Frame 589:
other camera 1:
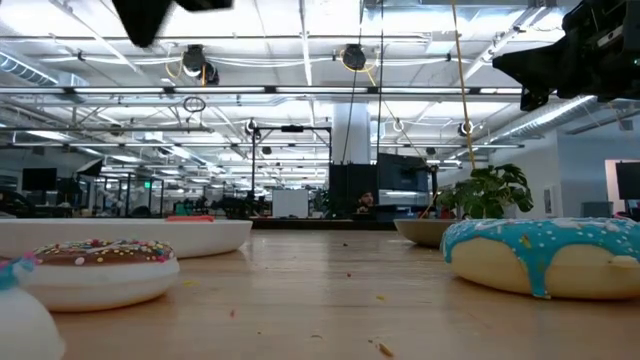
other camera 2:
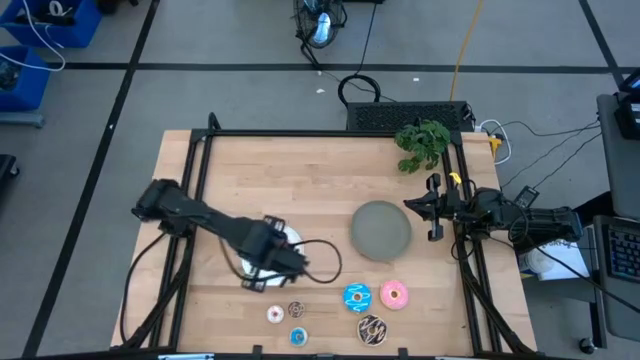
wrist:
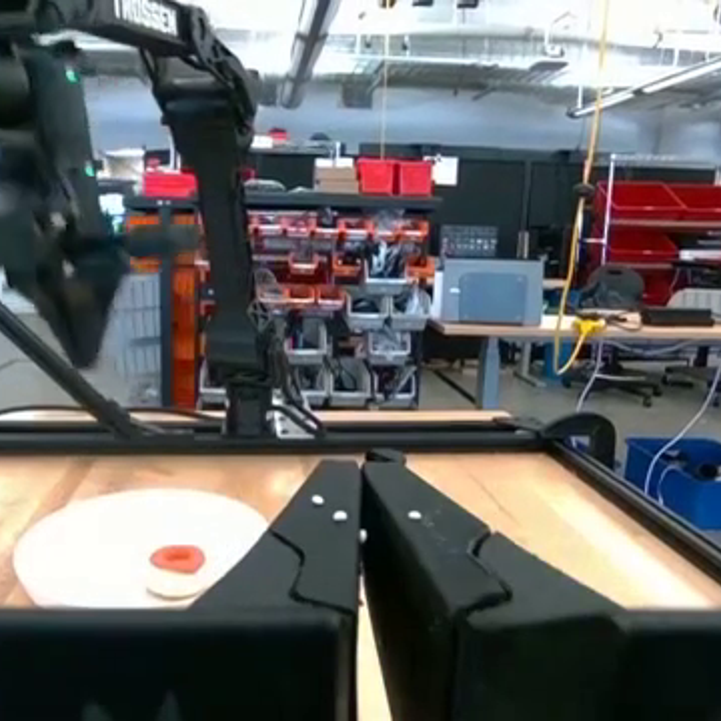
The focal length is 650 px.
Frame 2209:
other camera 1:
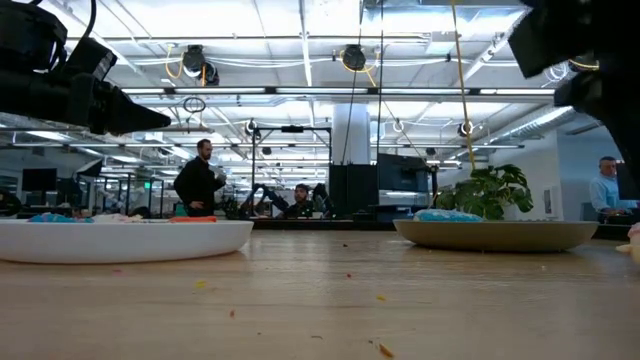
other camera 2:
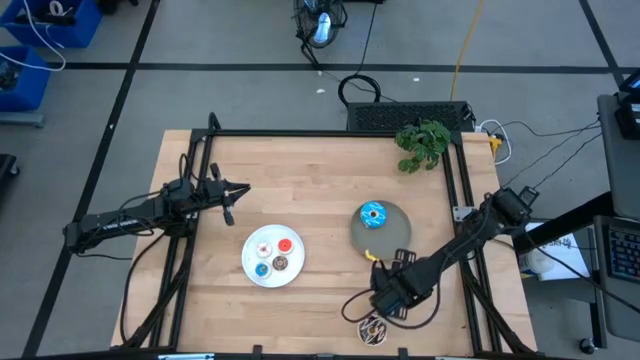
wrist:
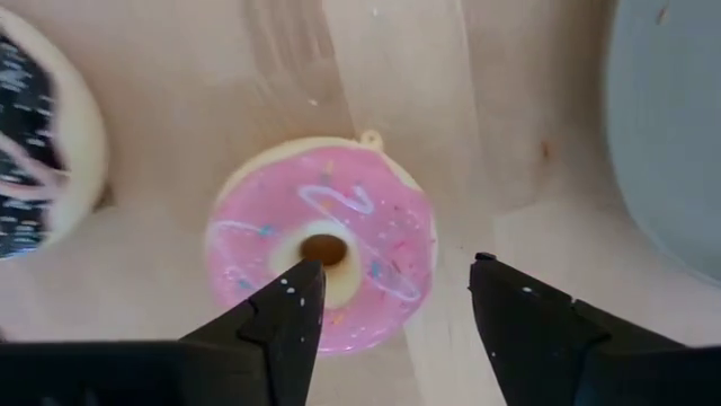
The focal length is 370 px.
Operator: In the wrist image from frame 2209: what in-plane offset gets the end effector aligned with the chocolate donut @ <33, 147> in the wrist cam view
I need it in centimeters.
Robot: left 10.9 centimeters, then up 3.4 centimeters
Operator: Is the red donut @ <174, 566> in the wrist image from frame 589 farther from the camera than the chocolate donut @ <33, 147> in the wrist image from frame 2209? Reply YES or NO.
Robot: YES
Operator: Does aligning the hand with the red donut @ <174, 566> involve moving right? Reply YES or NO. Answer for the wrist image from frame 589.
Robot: NO
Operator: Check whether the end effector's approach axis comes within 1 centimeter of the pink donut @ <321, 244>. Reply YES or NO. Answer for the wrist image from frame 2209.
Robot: NO
